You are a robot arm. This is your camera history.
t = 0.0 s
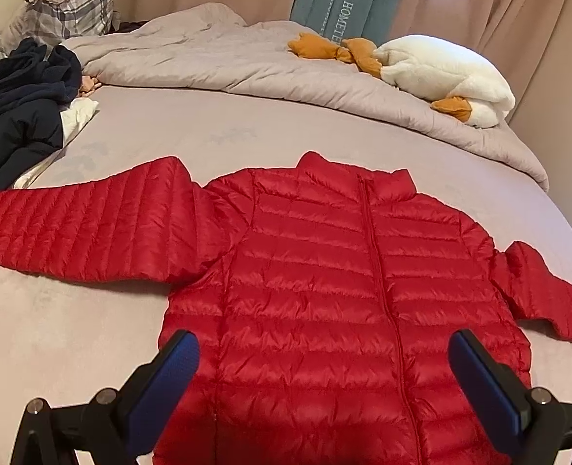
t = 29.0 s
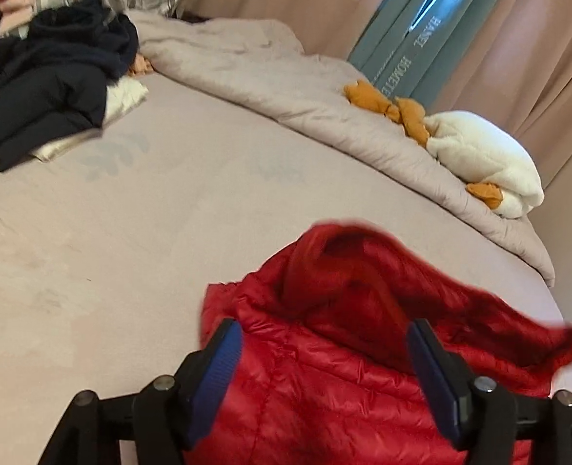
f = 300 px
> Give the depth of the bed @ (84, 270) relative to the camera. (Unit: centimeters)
around 25.7 cm
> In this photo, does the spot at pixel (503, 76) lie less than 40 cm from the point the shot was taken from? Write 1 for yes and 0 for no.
0
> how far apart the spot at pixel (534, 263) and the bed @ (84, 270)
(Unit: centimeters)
around 109.5 cm
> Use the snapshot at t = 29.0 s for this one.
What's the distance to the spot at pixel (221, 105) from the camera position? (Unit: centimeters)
around 63.7 cm
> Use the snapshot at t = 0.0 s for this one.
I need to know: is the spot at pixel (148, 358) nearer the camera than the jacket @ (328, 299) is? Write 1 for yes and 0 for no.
1
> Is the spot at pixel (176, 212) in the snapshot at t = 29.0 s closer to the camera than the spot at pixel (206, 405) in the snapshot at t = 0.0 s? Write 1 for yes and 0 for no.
0
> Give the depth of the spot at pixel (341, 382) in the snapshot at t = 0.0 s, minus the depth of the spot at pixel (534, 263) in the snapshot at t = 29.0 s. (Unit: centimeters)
-48.7 cm
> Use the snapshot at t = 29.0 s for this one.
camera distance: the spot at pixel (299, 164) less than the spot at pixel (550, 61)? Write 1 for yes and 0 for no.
1
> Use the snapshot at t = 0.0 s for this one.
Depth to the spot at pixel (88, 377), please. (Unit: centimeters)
around 20.7 cm
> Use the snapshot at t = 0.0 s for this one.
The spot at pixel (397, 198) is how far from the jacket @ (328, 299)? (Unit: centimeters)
around 21.7 cm
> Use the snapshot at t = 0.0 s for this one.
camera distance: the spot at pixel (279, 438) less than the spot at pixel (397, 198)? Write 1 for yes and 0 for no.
1
